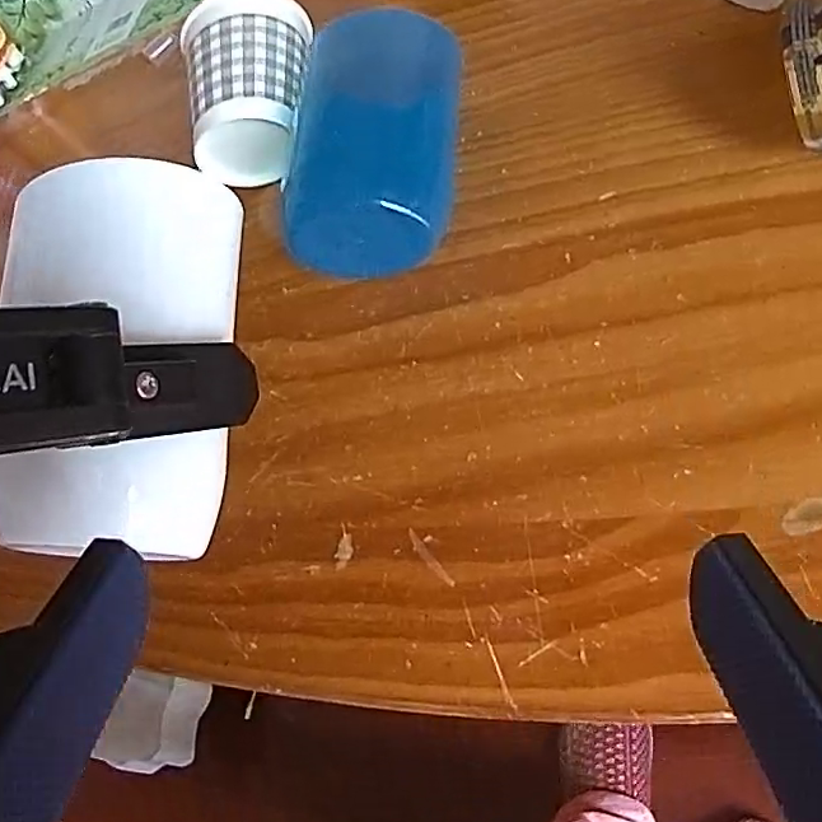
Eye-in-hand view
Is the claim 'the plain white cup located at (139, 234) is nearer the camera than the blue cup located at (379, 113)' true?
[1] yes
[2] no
1

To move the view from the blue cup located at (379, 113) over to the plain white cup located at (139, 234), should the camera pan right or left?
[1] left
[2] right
1

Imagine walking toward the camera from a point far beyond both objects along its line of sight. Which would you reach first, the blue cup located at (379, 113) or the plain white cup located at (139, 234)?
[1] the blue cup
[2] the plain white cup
1

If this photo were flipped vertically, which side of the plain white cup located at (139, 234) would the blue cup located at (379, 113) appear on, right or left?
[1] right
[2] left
1

